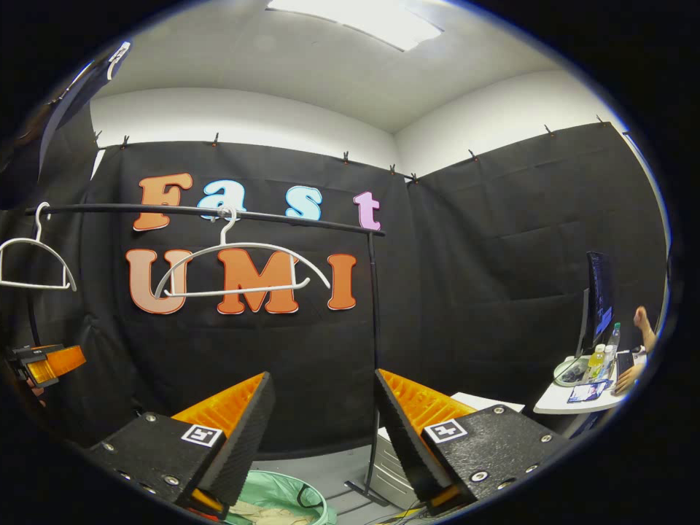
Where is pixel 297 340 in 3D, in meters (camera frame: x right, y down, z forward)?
(-0.249, 0.435, 1.066)

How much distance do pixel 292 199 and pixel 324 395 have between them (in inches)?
48.18

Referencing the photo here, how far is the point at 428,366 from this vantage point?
54.13 inches

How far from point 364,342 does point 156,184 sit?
149.5cm

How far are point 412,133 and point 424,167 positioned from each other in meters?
0.690

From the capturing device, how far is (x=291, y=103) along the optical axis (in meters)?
2.037

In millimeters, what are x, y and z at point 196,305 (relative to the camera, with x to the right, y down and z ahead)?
(-677, 220, 857)

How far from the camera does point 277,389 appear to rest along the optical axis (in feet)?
3.112

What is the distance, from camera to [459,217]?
4.682 ft

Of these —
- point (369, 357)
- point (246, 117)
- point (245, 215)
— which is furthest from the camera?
point (246, 117)

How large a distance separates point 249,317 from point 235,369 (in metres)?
0.299

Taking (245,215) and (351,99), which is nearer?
(245,215)

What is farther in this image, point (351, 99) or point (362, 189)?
point (351, 99)

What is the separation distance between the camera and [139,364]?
626 mm

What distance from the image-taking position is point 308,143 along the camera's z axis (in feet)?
6.925

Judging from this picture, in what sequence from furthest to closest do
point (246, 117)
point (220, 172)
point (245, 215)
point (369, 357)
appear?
point (246, 117) → point (369, 357) → point (220, 172) → point (245, 215)

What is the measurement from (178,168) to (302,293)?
1.025 m

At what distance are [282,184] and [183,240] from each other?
633 millimetres

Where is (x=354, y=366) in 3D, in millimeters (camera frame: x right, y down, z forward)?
(42, 654, 1184)

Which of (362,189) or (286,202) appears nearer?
(286,202)

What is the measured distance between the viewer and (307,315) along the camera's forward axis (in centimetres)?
112.9

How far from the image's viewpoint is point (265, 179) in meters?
1.138

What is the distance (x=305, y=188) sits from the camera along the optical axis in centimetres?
125.1
